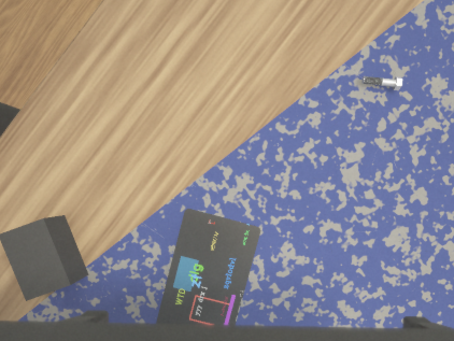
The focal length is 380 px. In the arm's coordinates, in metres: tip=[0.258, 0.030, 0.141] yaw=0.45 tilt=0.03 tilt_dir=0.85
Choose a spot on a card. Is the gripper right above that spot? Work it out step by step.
Card: pixel (208, 270)
Spot straight below the gripper: (249, 259)
Offset right in the image ≈ -0.029 m
Offset up in the image ≈ -0.008 m
Image right, in the arm's axes = (cos(yaw), sin(yaw)) = (cos(0.45), sin(0.45)) = (0.900, 0.435)
Image up, in the arm's axes = (-sin(yaw), cos(yaw)) = (-0.435, 0.900)
Move = offset right * image right + offset up * image up = -0.029 * (0.900, 0.435) + (-0.008) * (-0.435, 0.900) = (-0.023, -0.020) m
Goal = tip + move = (0.258, 0.030) + (-0.023, -0.020) = (0.235, 0.010) m
Distance to move = sqrt((-0.023)^2 + (-0.020)^2) = 0.030 m
Lined up (within 0.02 m)? 0.030 >= 0.02, so no
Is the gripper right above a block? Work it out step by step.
Block: pixel (43, 256)
Spot straight below the gripper: (249, 259)
Offset right in the image ≈ -0.128 m
Offset up in the image ≈ 0.005 m
Image right, in the arm's axes = (cos(yaw), sin(yaw)) = (cos(0.45), sin(0.45)) = (0.900, 0.435)
Image up, in the arm's axes = (-sin(yaw), cos(yaw)) = (-0.435, 0.900)
Move = offset right * image right + offset up * image up = -0.128 * (0.900, 0.435) + 0.005 * (-0.435, 0.900) = (-0.117, -0.051) m
Goal = tip + move = (0.258, 0.030) + (-0.117, -0.051) = (0.141, -0.021) m
Distance to move = sqrt((-0.117)^2 + (-0.051)^2) = 0.128 m
Lined up (within 0.02 m)? 0.128 >= 0.02, so no
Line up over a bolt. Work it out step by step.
Bolt: pixel (384, 82)
Spot straight below the gripper: (249, 259)
Offset right in the image ≈ 0.086 m
Offset up in the image ≈ 0.121 m
Image right, in the arm's axes = (cos(yaw), sin(yaw)) = (cos(0.45), sin(0.45)) = (0.900, 0.435)
Image up, in the arm's axes = (-sin(yaw), cos(yaw)) = (-0.435, 0.900)
Move = offset right * image right + offset up * image up = 0.086 * (0.900, 0.435) + 0.121 * (-0.435, 0.900) = (0.025, 0.146) m
Goal = tip + move = (0.258, 0.030) + (0.025, 0.146) = (0.283, 0.176) m
Distance to move = sqrt(0.025^2 + 0.146^2) = 0.148 m
Lined up to begin with (within 0.02 m)? 0.148 >= 0.02, so no
